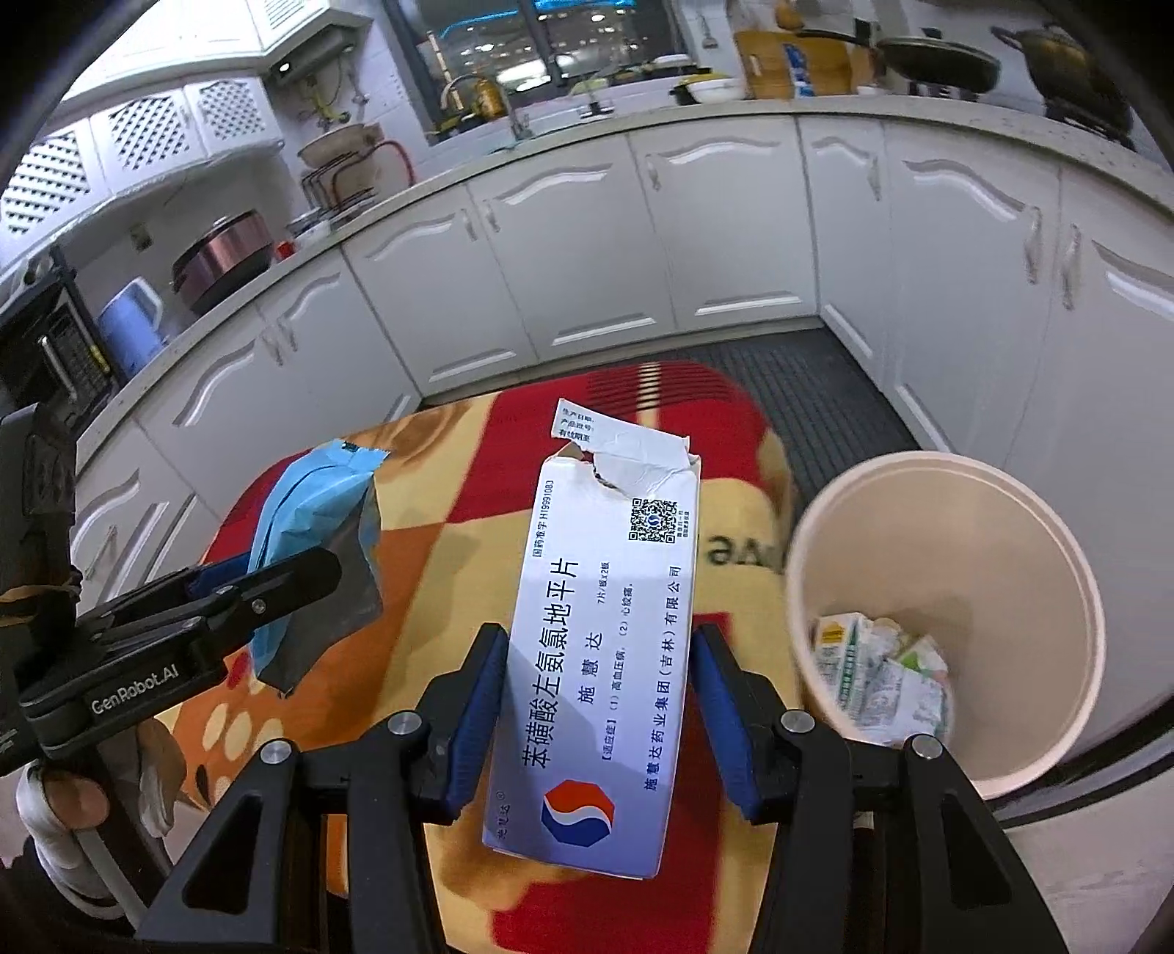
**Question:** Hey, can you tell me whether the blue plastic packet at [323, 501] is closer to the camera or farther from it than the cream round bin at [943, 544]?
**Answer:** closer

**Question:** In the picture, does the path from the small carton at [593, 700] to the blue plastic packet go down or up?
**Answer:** up

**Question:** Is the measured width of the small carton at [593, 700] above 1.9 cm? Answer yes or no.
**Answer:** yes

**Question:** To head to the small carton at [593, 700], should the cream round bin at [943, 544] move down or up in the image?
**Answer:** down

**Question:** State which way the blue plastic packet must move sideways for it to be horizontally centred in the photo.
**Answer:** right

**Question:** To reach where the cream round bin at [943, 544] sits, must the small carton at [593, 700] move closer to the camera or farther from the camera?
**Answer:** farther

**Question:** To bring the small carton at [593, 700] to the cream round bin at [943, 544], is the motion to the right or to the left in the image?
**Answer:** right

